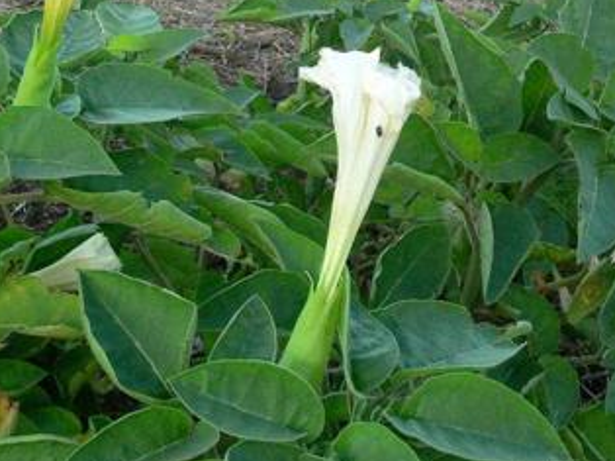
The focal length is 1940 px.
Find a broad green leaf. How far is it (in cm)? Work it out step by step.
Position in the image: (478, 422)
Endpoints: (404, 401), (567, 452)
Size in pixels = √((567 - 404)² + (452 - 401)²) = 171 px
True size ≈ 8.5 cm
Depth = focal length × true size / size in pixels = 1940 × 8.5 / 171 = 96.4 cm
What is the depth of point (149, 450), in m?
0.959
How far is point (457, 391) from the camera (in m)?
0.970
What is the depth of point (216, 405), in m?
0.937
